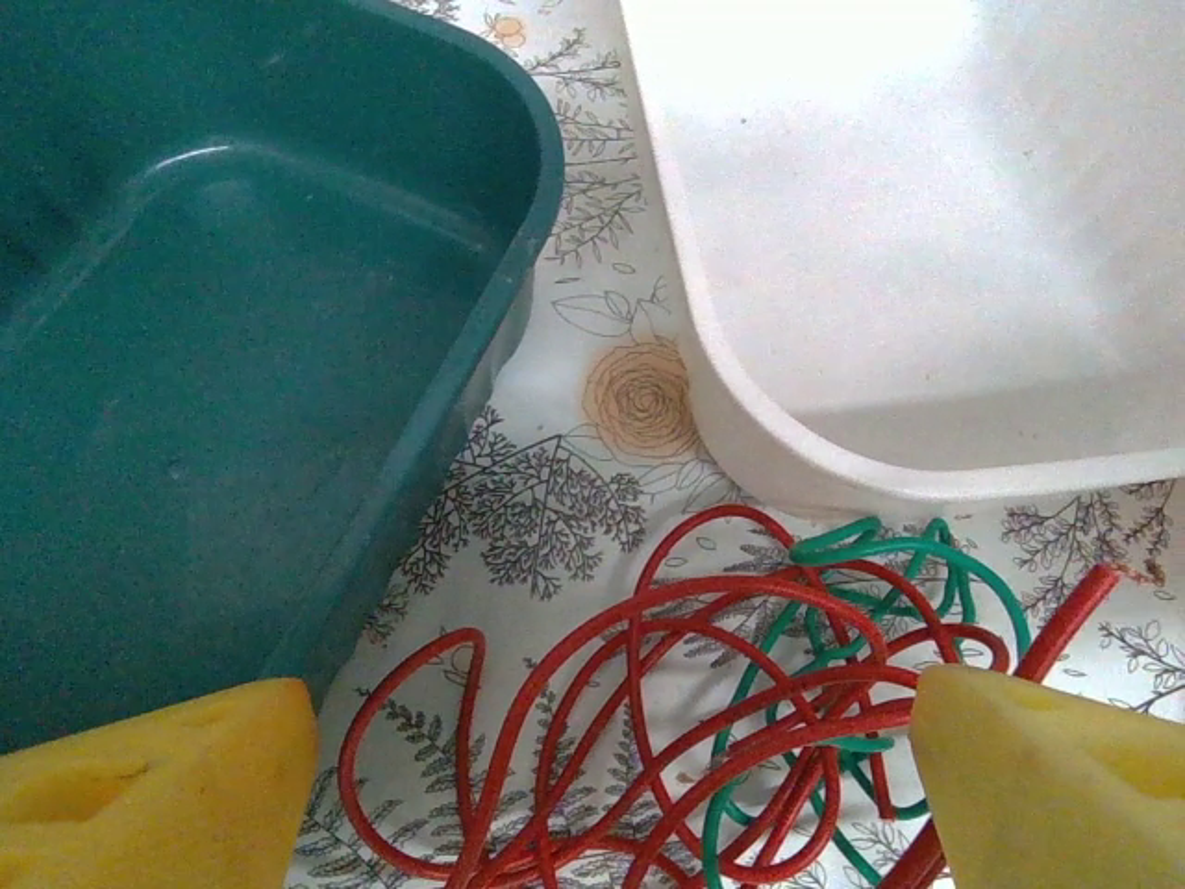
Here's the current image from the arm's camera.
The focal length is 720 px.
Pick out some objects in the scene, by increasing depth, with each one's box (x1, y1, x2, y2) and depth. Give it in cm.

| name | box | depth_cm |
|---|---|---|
| red cable | [337, 506, 1118, 889] | 16.9 |
| green cable | [702, 517, 1031, 889] | 19.1 |
| dark green plastic bin | [0, 0, 563, 752] | 22.5 |
| white plastic bin | [622, 0, 1185, 515] | 23.9 |

